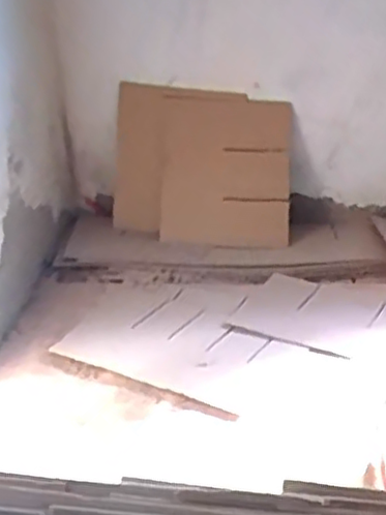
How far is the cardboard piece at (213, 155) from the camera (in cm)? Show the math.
Opposite edges: (115, 165), (290, 165)
True size ~ 28.1 cm
Size in pixels = 290 - 115 = 175 px
Focal length ~ 730 px
Distance = focal length * true size / size in pixels = 730 * 28.1 / 175 = 117.2 cm
